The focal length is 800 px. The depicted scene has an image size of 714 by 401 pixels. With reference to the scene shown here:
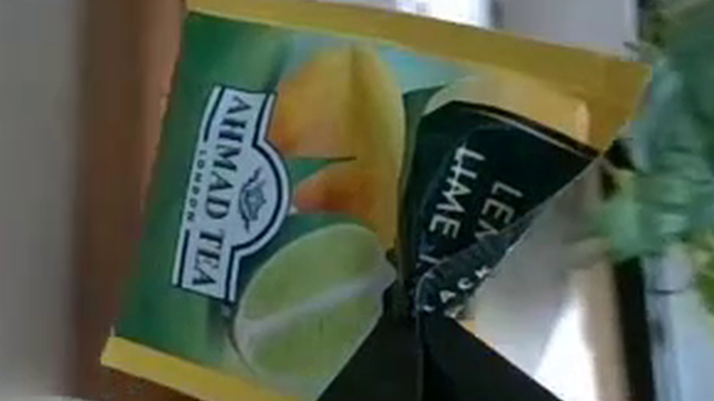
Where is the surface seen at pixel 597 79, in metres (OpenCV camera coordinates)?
(0.033, -0.017, 0.112)

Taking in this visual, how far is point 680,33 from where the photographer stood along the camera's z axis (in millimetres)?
250

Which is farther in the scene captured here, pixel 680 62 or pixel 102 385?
pixel 680 62

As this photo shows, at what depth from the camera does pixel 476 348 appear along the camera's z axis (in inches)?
3.73

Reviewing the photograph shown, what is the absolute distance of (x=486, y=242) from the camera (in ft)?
0.375

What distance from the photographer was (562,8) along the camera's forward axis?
31.0cm

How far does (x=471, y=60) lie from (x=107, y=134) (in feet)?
0.377

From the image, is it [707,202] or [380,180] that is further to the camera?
[707,202]

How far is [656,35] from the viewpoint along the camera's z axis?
28.7 cm

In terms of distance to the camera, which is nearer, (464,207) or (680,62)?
(464,207)

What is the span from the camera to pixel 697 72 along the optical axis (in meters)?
0.252

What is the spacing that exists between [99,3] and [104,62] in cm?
1.8

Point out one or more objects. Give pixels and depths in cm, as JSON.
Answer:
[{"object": "yellow-green tea sachet", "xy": [286, 210], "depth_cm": 12.2}]

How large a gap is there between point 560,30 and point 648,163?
76 mm

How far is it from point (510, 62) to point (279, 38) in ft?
0.120

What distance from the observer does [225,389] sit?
120 millimetres

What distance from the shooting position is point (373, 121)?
0.396ft

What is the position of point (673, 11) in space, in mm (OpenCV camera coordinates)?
(115, -69, 293)
